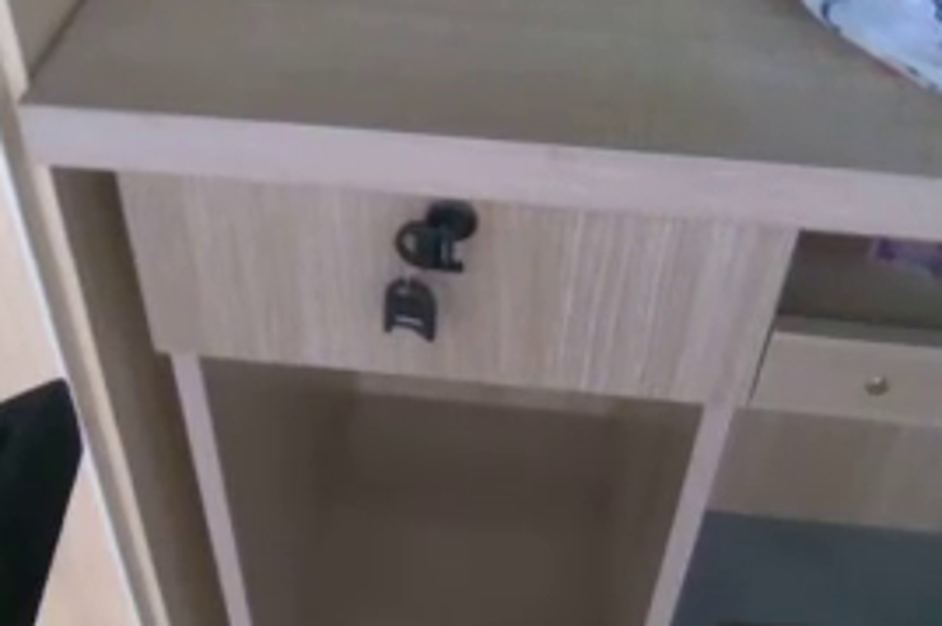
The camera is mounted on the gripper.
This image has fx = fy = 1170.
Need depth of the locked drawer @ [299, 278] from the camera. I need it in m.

~0.526 m.

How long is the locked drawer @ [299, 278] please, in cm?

~28.4 cm.

